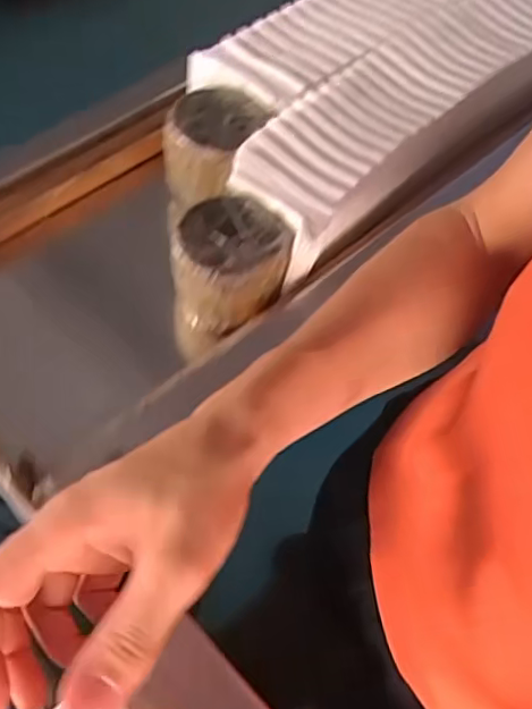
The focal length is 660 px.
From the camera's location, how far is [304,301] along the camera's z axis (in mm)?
510

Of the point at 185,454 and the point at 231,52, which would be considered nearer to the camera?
the point at 185,454

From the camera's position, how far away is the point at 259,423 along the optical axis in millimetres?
284

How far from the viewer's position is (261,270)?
482 millimetres

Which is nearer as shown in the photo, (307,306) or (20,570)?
(20,570)

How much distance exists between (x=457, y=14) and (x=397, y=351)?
1.435ft

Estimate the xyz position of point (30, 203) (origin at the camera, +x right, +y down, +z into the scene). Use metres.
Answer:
(-0.205, -0.131, 0.556)

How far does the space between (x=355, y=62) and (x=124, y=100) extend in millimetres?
211

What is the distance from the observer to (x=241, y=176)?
507 mm

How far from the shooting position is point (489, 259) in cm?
37.3

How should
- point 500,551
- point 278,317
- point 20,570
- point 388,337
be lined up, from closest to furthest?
point 20,570
point 500,551
point 388,337
point 278,317

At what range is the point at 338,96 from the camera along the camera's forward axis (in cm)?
55.4

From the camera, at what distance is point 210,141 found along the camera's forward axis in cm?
54.3

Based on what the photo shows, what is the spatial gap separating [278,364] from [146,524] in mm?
97

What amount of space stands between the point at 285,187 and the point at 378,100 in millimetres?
128

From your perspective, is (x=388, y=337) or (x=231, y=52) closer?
(x=388, y=337)

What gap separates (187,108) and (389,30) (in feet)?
0.663

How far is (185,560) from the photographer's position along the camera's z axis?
24.8 centimetres

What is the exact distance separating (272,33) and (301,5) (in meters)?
0.053

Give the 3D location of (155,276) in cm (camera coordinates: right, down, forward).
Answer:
(-17.9, -12.8, 105.4)

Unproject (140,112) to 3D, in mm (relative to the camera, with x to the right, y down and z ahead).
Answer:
(-118, -226, 602)

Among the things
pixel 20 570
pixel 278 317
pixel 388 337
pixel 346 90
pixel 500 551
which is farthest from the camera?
pixel 346 90

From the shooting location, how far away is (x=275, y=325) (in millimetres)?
501
